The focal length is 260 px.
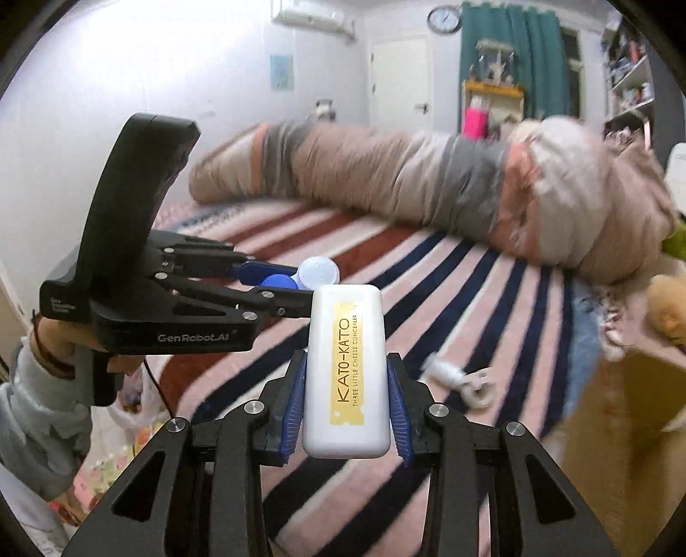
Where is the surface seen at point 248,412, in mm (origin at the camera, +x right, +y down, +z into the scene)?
(-30, 38, 75)

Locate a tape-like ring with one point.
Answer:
(488,395)

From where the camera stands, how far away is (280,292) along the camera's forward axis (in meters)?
0.152

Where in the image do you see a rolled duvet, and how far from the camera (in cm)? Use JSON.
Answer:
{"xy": [429, 184], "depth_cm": 53.4}

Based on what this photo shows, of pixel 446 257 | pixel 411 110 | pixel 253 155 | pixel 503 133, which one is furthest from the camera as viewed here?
pixel 411 110

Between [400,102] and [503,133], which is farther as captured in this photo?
[400,102]

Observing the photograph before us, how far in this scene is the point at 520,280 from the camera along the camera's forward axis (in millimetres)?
448

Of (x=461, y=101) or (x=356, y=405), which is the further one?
(x=461, y=101)

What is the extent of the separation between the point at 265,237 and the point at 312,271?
0.465 metres

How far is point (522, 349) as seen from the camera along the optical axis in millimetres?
311

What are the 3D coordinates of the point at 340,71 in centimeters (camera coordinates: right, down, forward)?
(-3.0, -262.6, 231.4)

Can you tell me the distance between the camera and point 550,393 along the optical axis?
9.57 inches

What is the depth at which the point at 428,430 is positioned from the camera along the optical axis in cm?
7.1

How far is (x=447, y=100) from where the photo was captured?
87.07 inches

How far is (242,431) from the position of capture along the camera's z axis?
0.067 metres

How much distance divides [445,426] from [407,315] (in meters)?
0.321

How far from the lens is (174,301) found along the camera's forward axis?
0.102 m

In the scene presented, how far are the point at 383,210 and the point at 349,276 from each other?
0.265 meters

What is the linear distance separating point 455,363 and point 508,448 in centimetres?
27.2

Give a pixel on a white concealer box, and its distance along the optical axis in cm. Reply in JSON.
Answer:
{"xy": [346, 373], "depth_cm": 10.5}
